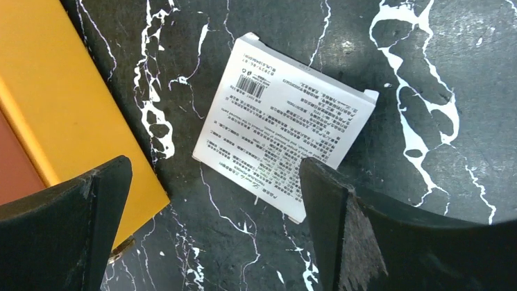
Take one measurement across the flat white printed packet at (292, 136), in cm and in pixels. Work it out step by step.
Real size ≈ 7.7 cm
Edges: (213, 99), (341, 159)
Apparent size = √((341 - 213)² + (159 - 99)²) = 141 px
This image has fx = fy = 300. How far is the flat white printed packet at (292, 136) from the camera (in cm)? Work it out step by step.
Depth = focal length × real size / apparent size = 300 × 7.7 / 141 = 16.4 cm
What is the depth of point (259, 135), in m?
0.169
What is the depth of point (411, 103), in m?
0.146
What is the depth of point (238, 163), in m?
0.179
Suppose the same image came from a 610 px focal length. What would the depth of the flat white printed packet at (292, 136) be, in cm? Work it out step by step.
Depth = focal length × real size / apparent size = 610 × 7.7 / 141 = 33.3 cm
